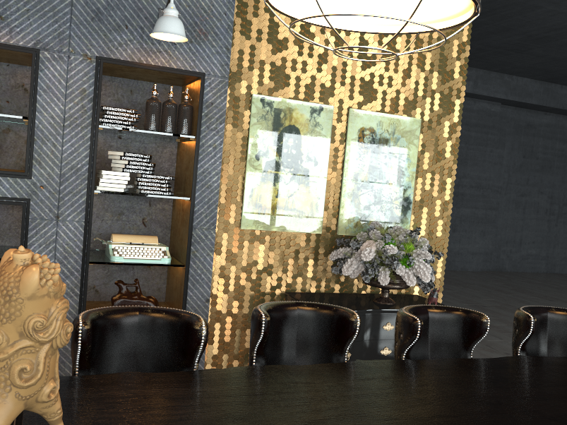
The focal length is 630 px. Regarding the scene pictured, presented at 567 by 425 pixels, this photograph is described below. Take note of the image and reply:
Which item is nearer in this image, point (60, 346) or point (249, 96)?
point (60, 346)

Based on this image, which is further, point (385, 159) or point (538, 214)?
point (538, 214)

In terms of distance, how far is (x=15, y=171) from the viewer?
4.13 metres

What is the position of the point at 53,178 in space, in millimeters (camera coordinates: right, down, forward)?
(-1547, -229, 4265)

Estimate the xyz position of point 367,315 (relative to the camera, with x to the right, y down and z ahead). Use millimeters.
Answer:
(642, 785, 4752)

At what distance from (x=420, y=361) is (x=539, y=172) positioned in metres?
13.2

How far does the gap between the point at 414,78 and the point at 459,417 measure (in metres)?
3.95

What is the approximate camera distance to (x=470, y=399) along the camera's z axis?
2255 millimetres

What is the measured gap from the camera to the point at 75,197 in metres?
4.33

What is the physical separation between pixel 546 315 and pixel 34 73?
3488 millimetres

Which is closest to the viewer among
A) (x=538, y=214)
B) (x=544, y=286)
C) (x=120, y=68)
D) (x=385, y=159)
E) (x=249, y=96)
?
(x=120, y=68)

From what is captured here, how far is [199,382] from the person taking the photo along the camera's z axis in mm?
2191

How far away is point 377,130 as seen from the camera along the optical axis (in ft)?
17.6

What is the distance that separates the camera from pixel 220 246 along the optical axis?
4995 mm

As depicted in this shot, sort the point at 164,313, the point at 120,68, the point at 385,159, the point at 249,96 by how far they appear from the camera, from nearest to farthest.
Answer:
the point at 164,313, the point at 120,68, the point at 249,96, the point at 385,159

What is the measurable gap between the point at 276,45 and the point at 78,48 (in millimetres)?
1542

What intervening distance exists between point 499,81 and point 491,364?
1160 centimetres

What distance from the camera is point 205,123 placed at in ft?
15.1

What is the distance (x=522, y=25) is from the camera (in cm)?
948

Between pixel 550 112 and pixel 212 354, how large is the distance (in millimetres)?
12265

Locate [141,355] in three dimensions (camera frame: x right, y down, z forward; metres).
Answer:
(-0.56, 0.56, 2.46)

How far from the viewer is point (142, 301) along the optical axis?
453cm
